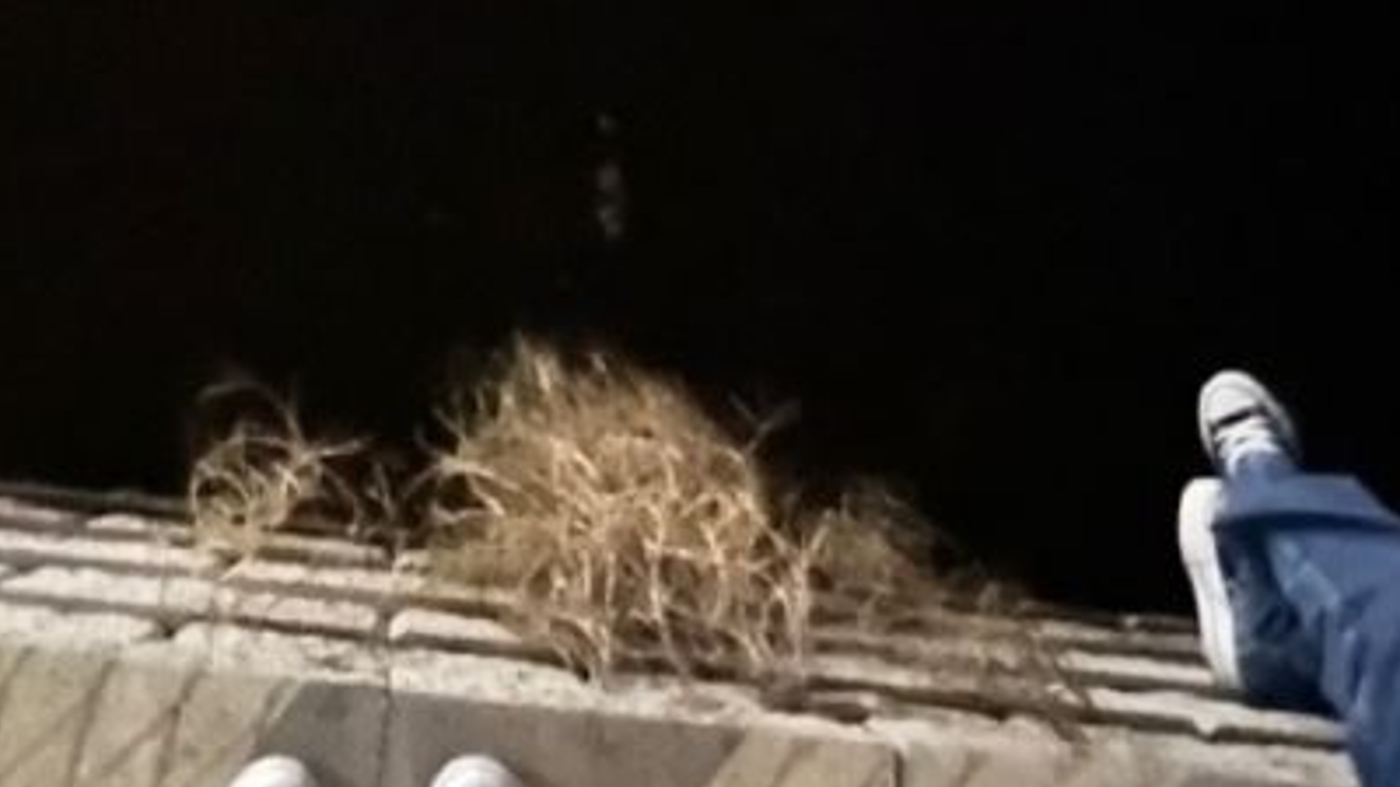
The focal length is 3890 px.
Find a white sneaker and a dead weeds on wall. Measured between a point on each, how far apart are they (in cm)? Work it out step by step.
White sneaker: pixel (1240, 610), depth ≈ 406.4 cm
Dead weeds on wall: pixel (610, 522), depth ≈ 402.9 cm
Difference in the image plane ≈ 66.7 cm
Depth difference = 406.4 − 402.9 = 3.5 cm
Straight-line distance = √(difference in the image plane² + depth difference²) = √(66.7² + 3.5²) = 66.8 cm
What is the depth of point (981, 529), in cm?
442.5
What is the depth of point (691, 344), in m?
4.45
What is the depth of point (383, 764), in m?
3.84
